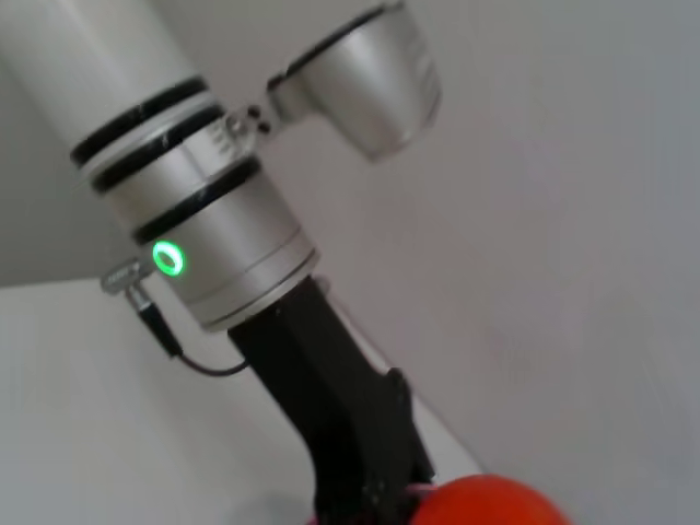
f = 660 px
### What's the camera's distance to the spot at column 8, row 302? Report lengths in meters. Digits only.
0.633

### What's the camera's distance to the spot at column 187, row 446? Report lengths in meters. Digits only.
0.510

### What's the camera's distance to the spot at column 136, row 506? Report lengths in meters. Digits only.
0.456

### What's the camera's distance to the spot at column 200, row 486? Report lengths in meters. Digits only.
0.480

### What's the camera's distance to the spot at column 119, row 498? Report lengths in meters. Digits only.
0.460

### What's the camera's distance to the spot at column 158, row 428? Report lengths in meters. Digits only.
0.522

